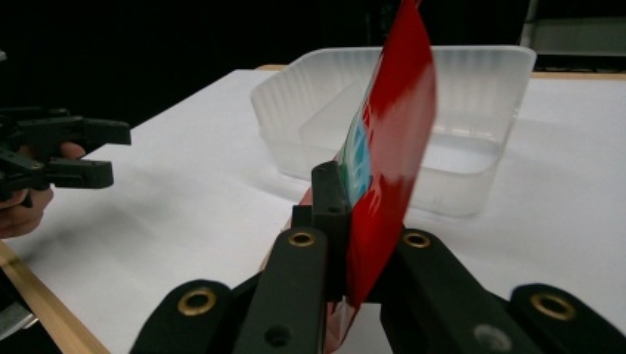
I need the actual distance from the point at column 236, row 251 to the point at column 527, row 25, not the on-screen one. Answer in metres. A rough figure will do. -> Approx. 1.65 metres.
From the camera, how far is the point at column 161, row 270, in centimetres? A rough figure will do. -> Approx. 28 centimetres.
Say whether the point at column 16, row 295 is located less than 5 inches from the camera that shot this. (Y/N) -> N.
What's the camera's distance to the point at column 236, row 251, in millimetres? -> Approx. 281 millimetres.
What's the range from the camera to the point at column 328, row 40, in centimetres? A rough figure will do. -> Approx. 151 centimetres.
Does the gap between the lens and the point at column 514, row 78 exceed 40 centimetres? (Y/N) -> N.
